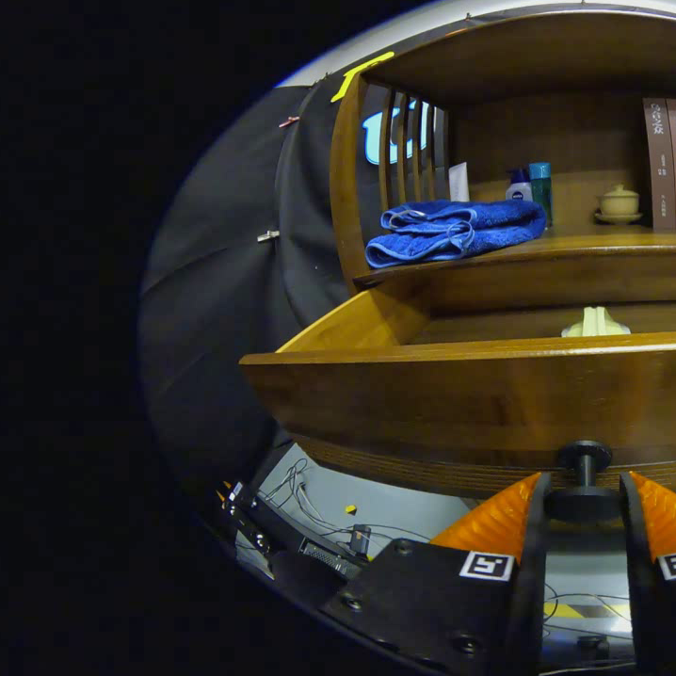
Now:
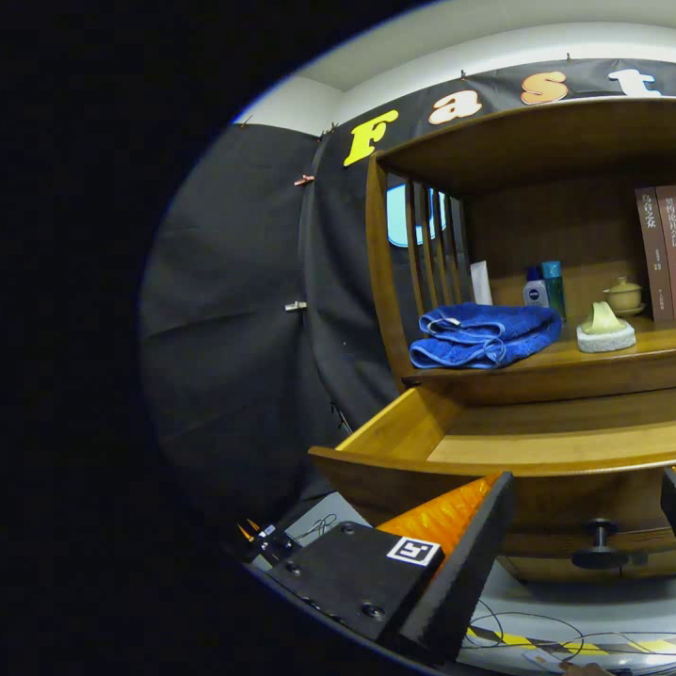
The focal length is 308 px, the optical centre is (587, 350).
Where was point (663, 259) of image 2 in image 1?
[669, 165]
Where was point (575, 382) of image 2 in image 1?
[556, 288]
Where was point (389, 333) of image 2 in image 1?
[345, 233]
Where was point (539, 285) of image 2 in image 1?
[525, 187]
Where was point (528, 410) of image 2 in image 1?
[499, 320]
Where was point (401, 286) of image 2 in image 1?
[377, 204]
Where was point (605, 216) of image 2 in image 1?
[607, 129]
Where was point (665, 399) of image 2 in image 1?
[659, 314]
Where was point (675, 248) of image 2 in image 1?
out of view
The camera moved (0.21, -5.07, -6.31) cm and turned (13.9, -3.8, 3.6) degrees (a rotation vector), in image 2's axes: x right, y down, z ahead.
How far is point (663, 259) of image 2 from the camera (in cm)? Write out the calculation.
In image 1: (669, 165)
Lens distortion: too large to triangulate
Estimated depth ≈ 48.3 cm
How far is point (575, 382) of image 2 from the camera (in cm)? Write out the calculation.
In image 1: (556, 288)
Lens distortion: too large to triangulate
Estimated depth ≈ 47.9 cm
